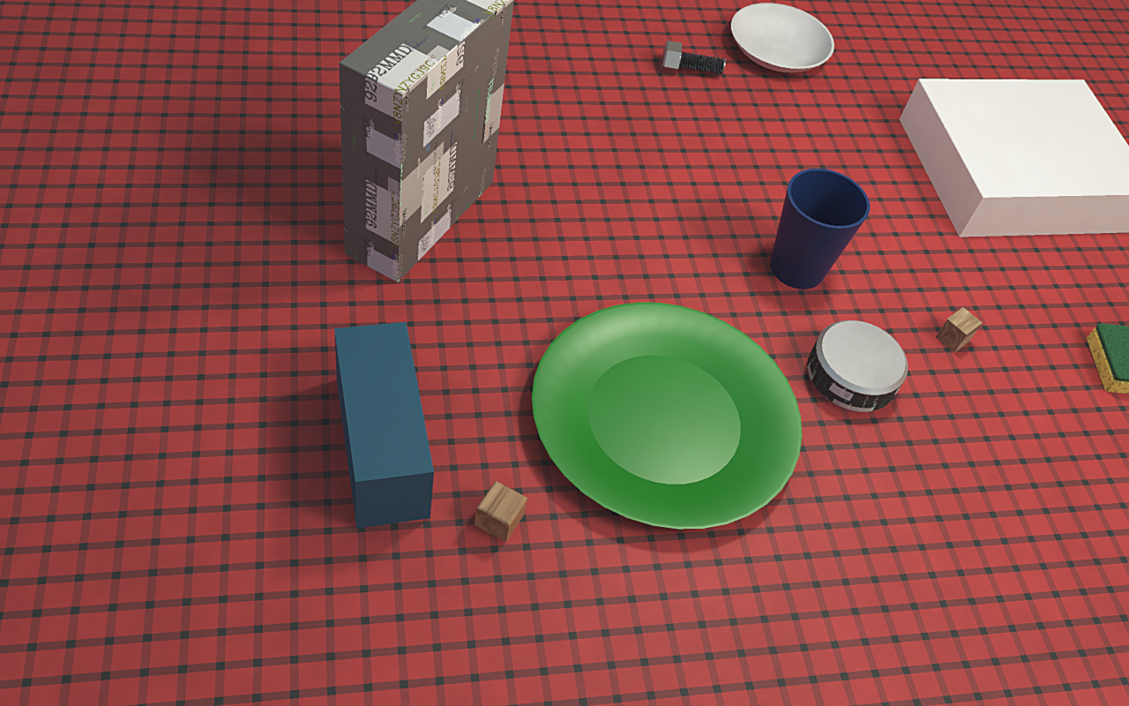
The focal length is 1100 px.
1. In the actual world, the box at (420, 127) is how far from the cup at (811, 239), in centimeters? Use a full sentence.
The 3D distance between the box at (420, 127) and the cup at (811, 239) comes to 37.4 cm.
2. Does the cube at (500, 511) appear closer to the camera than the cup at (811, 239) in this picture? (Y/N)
Y.
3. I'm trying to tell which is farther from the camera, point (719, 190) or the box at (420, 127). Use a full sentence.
Seen from the camera, of point (719, 190) and the box at (420, 127) the further one is point (719, 190).
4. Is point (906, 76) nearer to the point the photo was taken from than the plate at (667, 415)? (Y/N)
N.
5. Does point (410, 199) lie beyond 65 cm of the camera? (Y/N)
Y.
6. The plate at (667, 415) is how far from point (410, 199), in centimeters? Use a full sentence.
The distance separating point (410, 199) and the plate at (667, 415) is roughly 29.0 cm.
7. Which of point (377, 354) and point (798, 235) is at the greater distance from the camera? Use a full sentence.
Of point (377, 354) and point (798, 235), the one sitting further away is point (798, 235).
